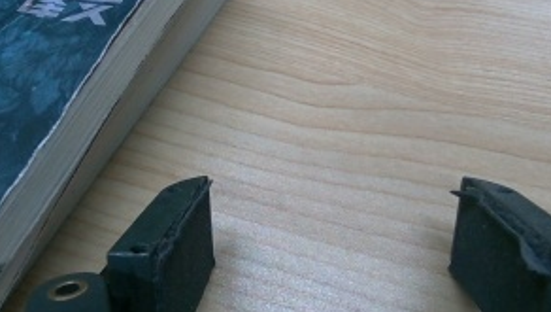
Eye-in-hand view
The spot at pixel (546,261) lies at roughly 6 centimeters from the camera.
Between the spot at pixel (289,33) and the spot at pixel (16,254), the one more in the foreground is the spot at pixel (16,254).
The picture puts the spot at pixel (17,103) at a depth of 9 centimeters.
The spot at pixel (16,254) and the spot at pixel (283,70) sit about 9 centimeters from each other.
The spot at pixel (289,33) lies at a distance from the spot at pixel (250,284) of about 9 centimeters.
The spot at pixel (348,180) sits 12 centimeters from the camera.
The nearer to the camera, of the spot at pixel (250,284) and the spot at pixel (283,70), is the spot at pixel (250,284).
